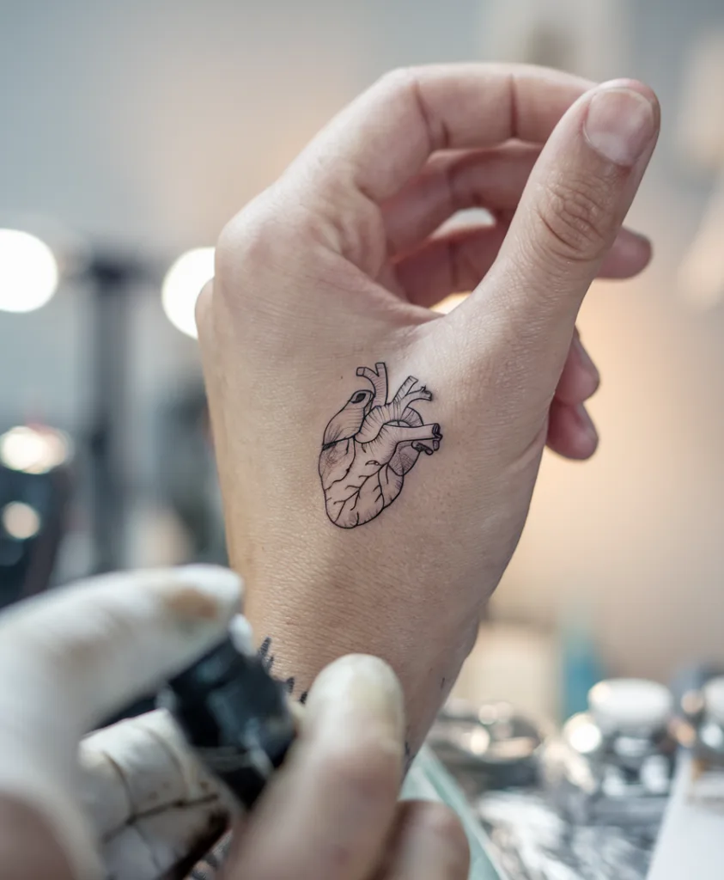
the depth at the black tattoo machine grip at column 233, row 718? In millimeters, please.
About 268 millimeters.
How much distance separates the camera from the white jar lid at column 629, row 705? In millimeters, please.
477 millimeters from the camera.
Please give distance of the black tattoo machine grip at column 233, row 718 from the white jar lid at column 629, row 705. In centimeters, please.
That's roughly 25.3 centimeters.
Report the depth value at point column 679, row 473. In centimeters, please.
Roughly 57.8 centimeters from the viewpoint.
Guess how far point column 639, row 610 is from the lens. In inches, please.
About 23.6 inches.
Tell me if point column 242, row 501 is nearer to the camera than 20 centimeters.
No
